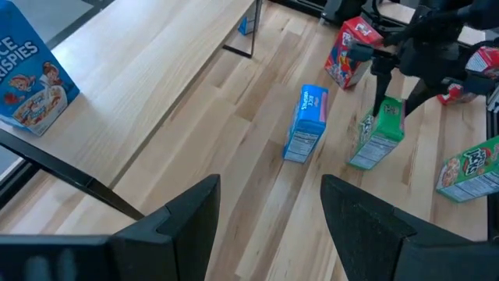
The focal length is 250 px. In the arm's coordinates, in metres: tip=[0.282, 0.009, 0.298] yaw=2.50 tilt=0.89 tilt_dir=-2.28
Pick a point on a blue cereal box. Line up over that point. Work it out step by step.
Blue cereal box: at (307, 128)
Going straight down, the gripper lands at: (242, 263)
Error right in the image ≈ 0.085 m
Error up in the image ≈ 0.165 m
Image right, in the arm's axes = (cos(yaw), sin(yaw)) = (cos(2.50), sin(2.50)) = (-0.801, 0.598)
Image up, in the arm's axes = (-sin(yaw), cos(yaw)) = (-0.598, -0.801)
Move = error right · image right + error up · image up = 0.085 · (-0.801, 0.598) + 0.165 · (-0.598, -0.801) = (-0.167, -0.081) m
Target = tip + move = (0.282, 0.009) + (-0.167, -0.081) = (0.115, -0.072) m
Length of the move = √((-0.167)² + (-0.081)²) = 0.186 m
Lined up before the move (within 0.02 m)? 0.186 ≥ 0.02, so no
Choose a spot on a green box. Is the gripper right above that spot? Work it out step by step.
Green box: at (468, 179)
Going straight down, the gripper lands at: (242, 263)
Error right in the image ≈ 0.353 m
Error up in the image ≈ 0.114 m
Image right, in the arm's axes = (cos(yaw), sin(yaw)) = (cos(2.50), sin(2.50)) = (-0.801, 0.598)
Image up, in the arm's axes = (-sin(yaw), cos(yaw)) = (-0.598, -0.801)
Move = error right · image right + error up · image up = 0.353 · (-0.801, 0.598) + 0.114 · (-0.598, -0.801) = (-0.351, 0.120) m
Target = tip + move = (0.282, 0.009) + (-0.351, 0.120) = (-0.069, 0.129) m
Length of the move = √((-0.351)² + 0.120²) = 0.371 m
Lined up (within 0.02 m)? 0.371 ≥ 0.02, so no
